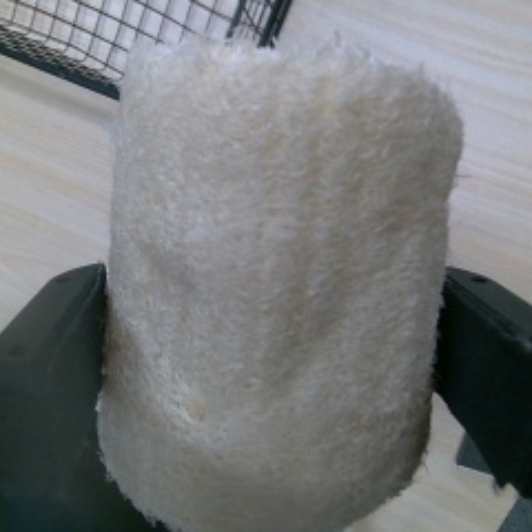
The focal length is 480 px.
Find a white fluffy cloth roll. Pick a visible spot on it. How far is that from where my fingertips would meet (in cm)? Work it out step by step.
Where the fingertips would meet: pixel (259, 293), depth ~ 11.2 cm
White fluffy cloth roll: pixel (289, 149), depth ~ 6.2 cm
Forward = object depth - fingertip depth = 6.2 - 11.2 = -5.0 cm
Right of the fingertips ~ 0.0 cm
Down from the fingertips ~ -2.1 cm
Distance = sqrt(forward**2 + right**2 + down**2) = sqrt((-5.0)**2 + 0.0**2 + (-2.1)**2) = 5.4 cm
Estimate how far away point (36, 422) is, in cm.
6.7
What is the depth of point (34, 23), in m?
0.281
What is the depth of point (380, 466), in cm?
7.7
